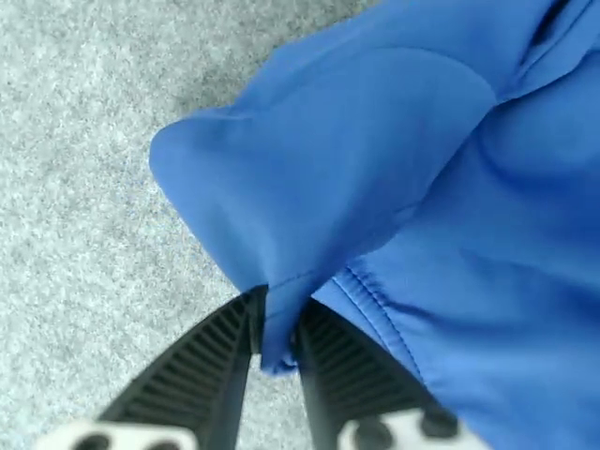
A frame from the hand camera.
Prompt: Depth of the spot at pixel column 171, row 381 from the viewer (inches)? Leave out the unit.
Response: 3.6

Prompt: Judging from the image, how far is the spot at pixel column 86, row 319 from the spot at pixel column 158, row 88 (inches)? Leave out the unit.
Response: 4.8

Prompt: If I'm looking through this camera, how far away is the spot at pixel column 101, row 23 (inches)? Leave out the unit.
Response: 7.2

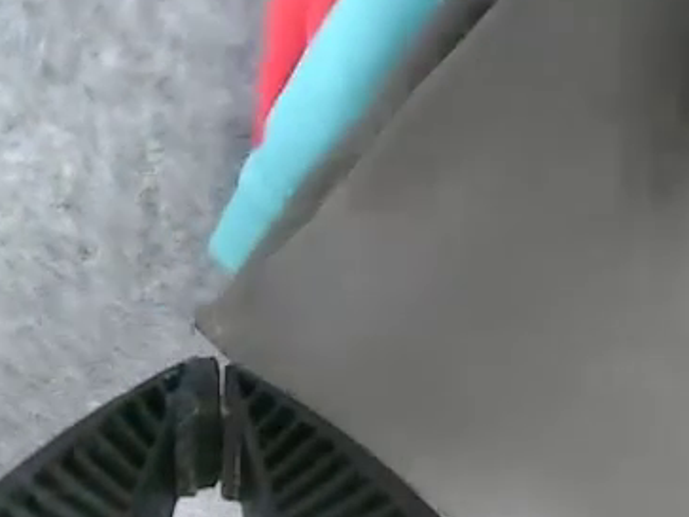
Prompt: Depth of the spot at pixel column 298, row 120 from the viewer (inches)? Leave out the unit.
Response: 6.6

Prompt: Judging from the image, how far is the spot at pixel column 298, row 120 from the spot at pixel column 35, row 65 (inches)? Leave out the unit.
Response: 2.6

Prompt: If I'm looking through this camera, how far away is the spot at pixel column 426, row 103 (inches)? Leave out the unit.
Response: 5.9

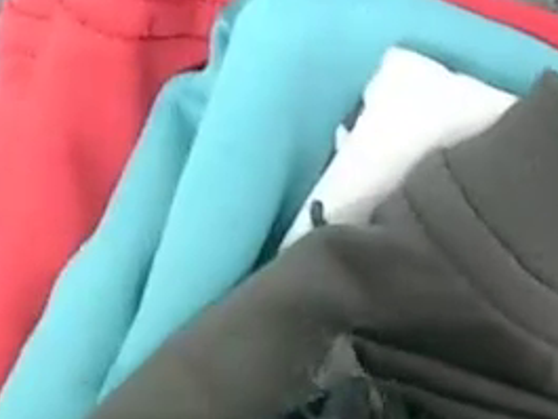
Prompt: Depth of the spot at pixel column 53, row 11 from the viewer (inches)? Leave out the unit.
Response: 6.1

Prompt: Judging from the image, how far is the spot at pixel column 266, row 306 from the spot at pixel column 66, row 255 (inches)? Leave out the unit.
Response: 1.8

Prompt: If I'm looking through this camera, how far away is the spot at pixel column 447, row 144 (inches)? Leave out the unit.
Response: 5.2

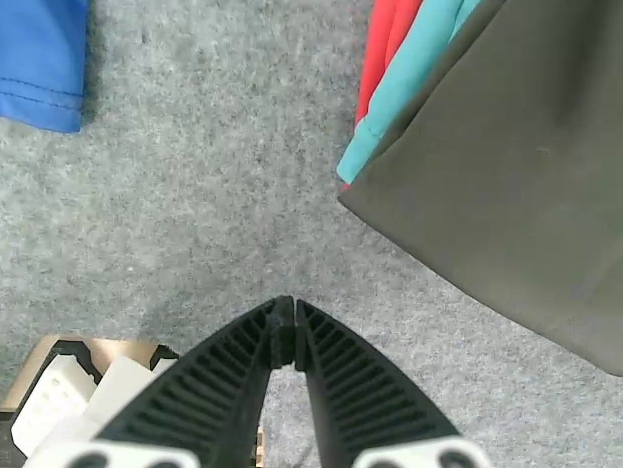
Prompt: Depth of the spot at pixel column 460, row 37 from the viewer (inches)? Leave out the unit.
Response: 6.7

Prompt: Judging from the image, how far is the spot at pixel column 106, row 28 from the spot at pixel column 225, row 429 (inches)? Leave out the unit.
Response: 7.2

Prompt: If I'm looking through this camera, how far away is the spot at pixel column 317, row 111 (inches)? Leave out the unit.
Response: 8.4

